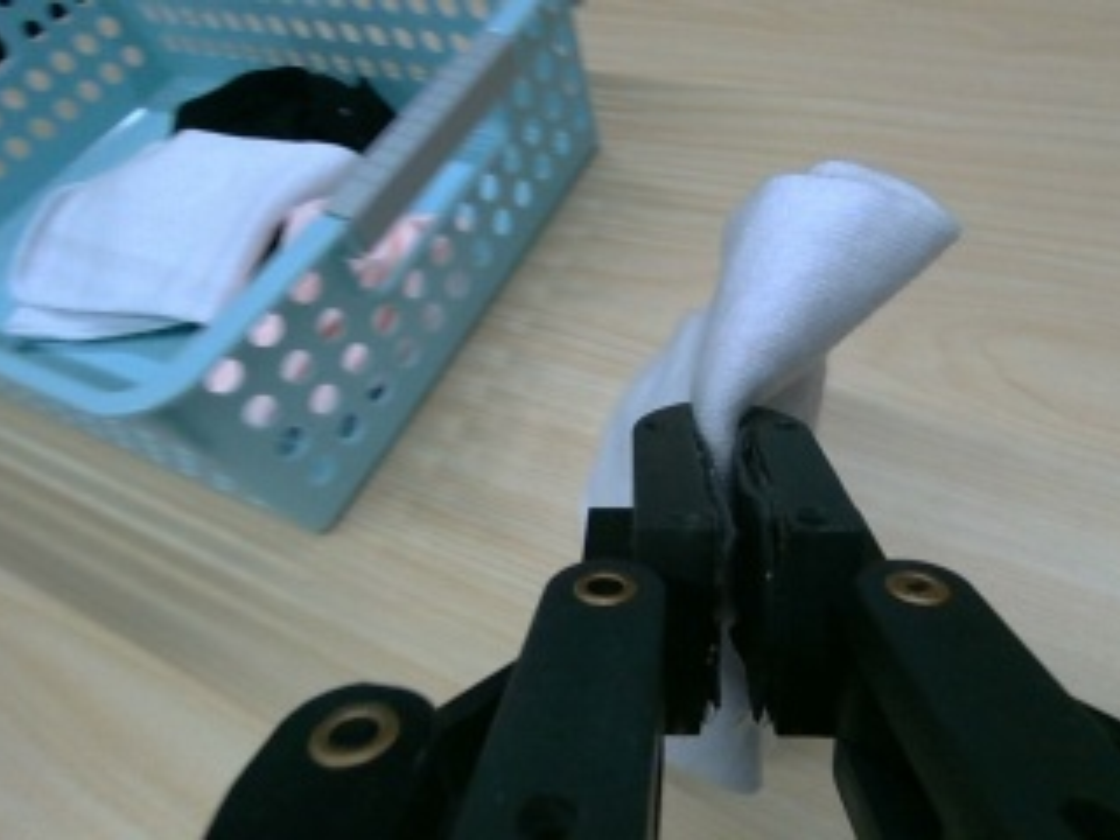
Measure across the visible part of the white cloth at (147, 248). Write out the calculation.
Actual size ~ 15.1 cm
Opposite edges: (18, 309), (350, 153)
Size in the image = sqrt((350 - 18)**2 + (309 - 153)**2) = 367 px
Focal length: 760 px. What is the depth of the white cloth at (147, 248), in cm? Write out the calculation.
Distance from the camera = focal length * actual size / size in the image = 760 * 15.1 / 367 = 31.3 cm
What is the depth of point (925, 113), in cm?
29.3
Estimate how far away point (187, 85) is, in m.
0.40
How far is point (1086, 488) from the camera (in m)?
0.20
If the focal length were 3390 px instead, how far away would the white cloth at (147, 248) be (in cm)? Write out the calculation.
Distance from the camera = focal length * actual size / size in the image = 3390 * 15.1 / 367 = 139.5 cm
